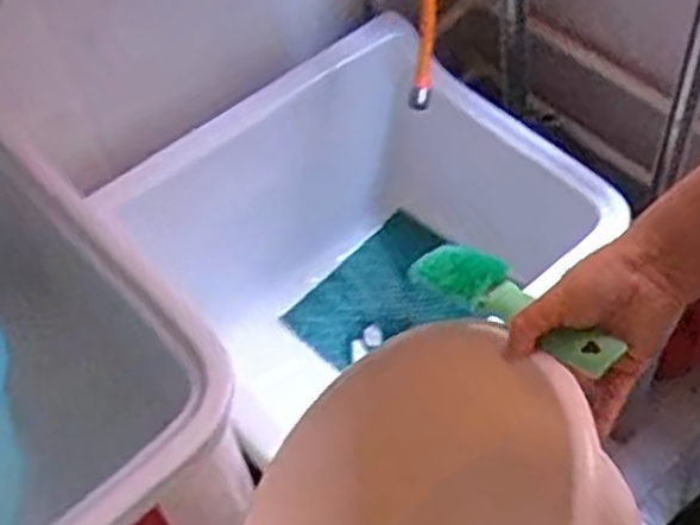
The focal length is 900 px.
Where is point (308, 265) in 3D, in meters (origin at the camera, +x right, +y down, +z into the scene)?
(-0.059, 0.004, 1.280)

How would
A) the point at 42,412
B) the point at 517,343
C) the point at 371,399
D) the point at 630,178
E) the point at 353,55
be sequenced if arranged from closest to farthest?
1. the point at 517,343
2. the point at 371,399
3. the point at 42,412
4. the point at 353,55
5. the point at 630,178

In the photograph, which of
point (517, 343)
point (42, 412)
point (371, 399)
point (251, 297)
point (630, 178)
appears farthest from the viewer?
point (630, 178)

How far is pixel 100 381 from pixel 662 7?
942 mm

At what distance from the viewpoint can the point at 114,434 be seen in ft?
3.105

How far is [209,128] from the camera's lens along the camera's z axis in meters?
1.022

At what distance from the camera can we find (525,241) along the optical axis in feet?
4.658

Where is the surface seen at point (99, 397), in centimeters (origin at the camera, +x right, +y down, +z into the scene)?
(-25.3, 13.6, 92.3)

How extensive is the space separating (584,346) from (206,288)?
736 mm

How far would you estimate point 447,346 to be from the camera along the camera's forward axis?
68.4 cm

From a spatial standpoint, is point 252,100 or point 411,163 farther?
point 411,163

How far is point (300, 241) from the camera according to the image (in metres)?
1.246

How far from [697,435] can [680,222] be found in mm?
827

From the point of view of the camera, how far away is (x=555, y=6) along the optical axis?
117.7cm

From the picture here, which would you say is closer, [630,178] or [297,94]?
[297,94]

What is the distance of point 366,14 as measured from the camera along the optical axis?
112.5cm

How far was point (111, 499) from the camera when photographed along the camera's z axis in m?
0.597

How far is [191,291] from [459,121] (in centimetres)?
45.3

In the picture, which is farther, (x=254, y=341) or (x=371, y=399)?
(x=254, y=341)

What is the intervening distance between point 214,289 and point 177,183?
0.661 ft

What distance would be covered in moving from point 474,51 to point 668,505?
0.718 m

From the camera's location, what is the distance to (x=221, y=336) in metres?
1.248

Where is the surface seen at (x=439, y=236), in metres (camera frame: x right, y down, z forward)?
(0.136, -0.039, 1.367)
